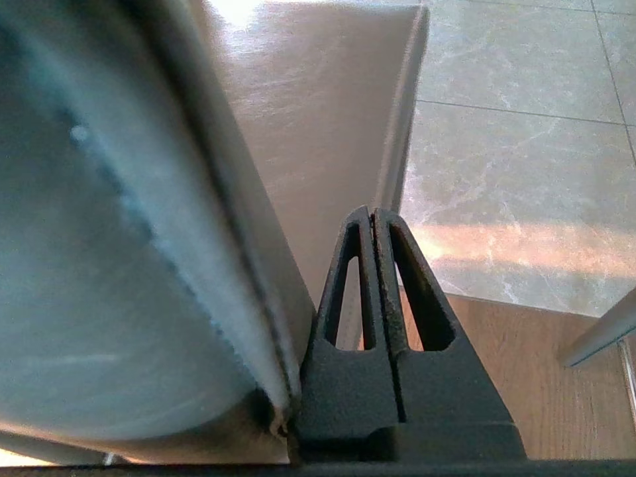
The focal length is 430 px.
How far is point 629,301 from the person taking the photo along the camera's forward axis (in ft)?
1.91

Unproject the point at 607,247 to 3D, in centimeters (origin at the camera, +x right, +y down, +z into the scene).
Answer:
(64.6, 2.0, 90.4)

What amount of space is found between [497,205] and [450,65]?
56.0cm

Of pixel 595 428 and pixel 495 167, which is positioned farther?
pixel 495 167

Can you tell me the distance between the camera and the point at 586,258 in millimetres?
892

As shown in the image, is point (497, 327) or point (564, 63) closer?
point (497, 327)

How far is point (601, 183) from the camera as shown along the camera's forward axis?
1.01 meters

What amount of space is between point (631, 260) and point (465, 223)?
361mm

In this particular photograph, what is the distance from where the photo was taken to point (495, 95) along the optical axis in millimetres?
1217

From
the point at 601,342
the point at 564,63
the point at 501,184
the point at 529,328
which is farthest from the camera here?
the point at 564,63

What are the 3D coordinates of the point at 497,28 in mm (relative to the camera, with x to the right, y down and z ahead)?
(615, -718, 1414)

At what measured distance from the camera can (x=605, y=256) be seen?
891 millimetres

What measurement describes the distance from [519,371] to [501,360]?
3.7cm

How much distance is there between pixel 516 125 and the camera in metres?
1.14

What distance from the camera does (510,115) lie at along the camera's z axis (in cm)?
116.1

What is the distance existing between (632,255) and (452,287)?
0.42m

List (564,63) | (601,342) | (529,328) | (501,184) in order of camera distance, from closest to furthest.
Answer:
(601,342) < (529,328) < (501,184) < (564,63)

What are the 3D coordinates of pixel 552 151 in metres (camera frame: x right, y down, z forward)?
(0.617, -0.229, 1.077)

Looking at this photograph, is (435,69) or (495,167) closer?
(495,167)

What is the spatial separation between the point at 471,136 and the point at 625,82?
1.829ft

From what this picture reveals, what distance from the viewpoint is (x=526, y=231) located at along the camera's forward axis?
0.94 metres

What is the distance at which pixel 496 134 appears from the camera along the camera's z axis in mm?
1123

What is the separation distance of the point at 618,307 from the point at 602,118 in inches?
30.39
